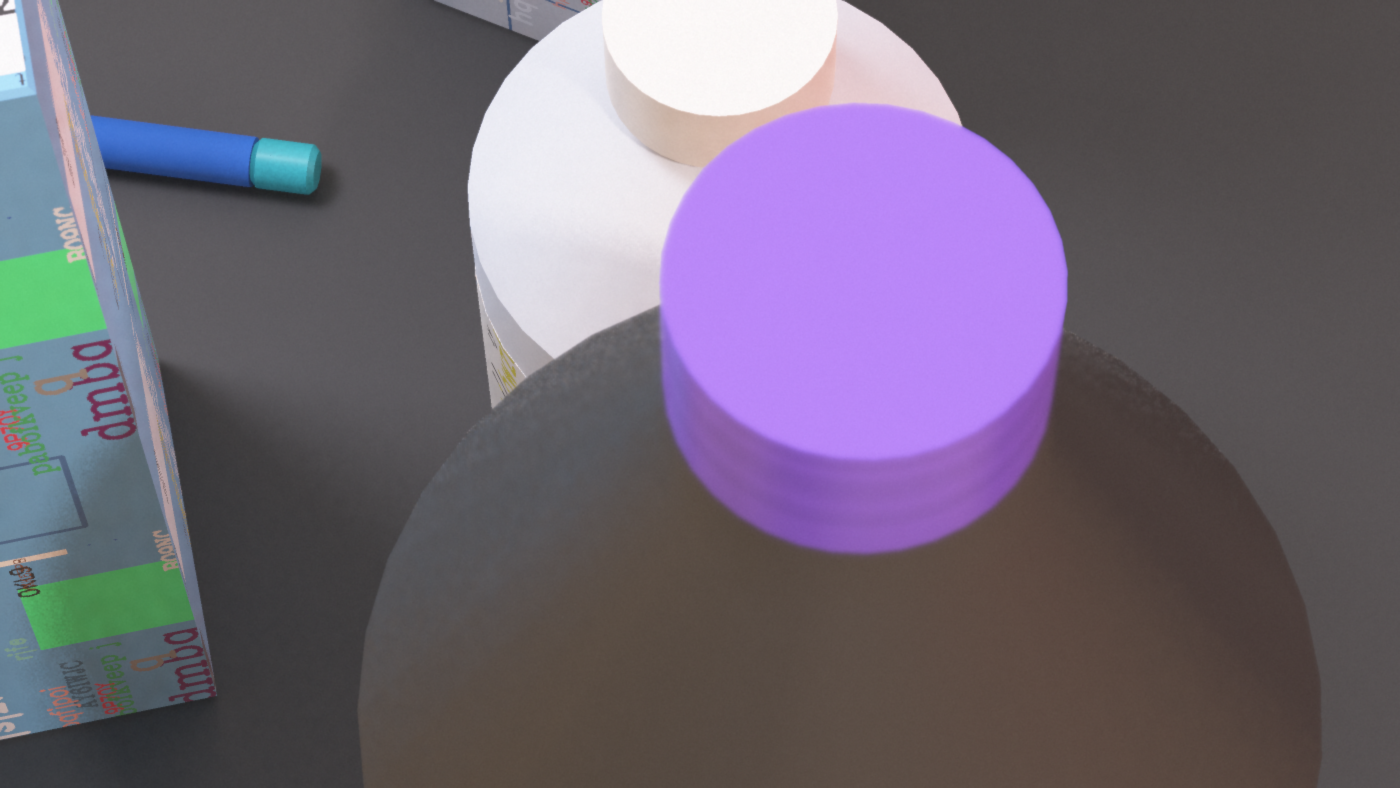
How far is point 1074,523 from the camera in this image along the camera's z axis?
0.314 m

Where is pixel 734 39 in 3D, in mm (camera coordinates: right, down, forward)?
(4, -45, 500)

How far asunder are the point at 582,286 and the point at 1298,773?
0.624 feet

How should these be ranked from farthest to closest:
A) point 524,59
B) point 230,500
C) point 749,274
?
point 230,500 → point 524,59 → point 749,274

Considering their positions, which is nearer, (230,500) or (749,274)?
(749,274)

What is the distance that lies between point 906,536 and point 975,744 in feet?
0.089

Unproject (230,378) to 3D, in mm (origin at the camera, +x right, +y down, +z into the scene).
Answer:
(-76, -3, 638)

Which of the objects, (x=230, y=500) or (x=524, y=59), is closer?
(x=524, y=59)

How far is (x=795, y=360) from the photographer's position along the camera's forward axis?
287mm

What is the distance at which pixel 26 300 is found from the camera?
1.623 feet

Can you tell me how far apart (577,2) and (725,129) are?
0.157 m

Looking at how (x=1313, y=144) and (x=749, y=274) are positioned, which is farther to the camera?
(x=1313, y=144)

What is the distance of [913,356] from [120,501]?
278 millimetres

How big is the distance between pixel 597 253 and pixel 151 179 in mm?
157

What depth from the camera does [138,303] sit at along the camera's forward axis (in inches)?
23.93

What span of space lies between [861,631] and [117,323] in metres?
0.246

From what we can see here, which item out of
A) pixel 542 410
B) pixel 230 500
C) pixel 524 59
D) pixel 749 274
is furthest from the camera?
pixel 230 500

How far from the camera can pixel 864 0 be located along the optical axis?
67.0cm

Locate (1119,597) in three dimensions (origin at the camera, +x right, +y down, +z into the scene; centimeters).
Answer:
(3.4, 1.7, 32.1)

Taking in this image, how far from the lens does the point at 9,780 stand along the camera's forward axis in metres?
0.606

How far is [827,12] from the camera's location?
50.1 cm

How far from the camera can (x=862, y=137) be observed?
296 mm

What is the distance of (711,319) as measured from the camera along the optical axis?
289mm
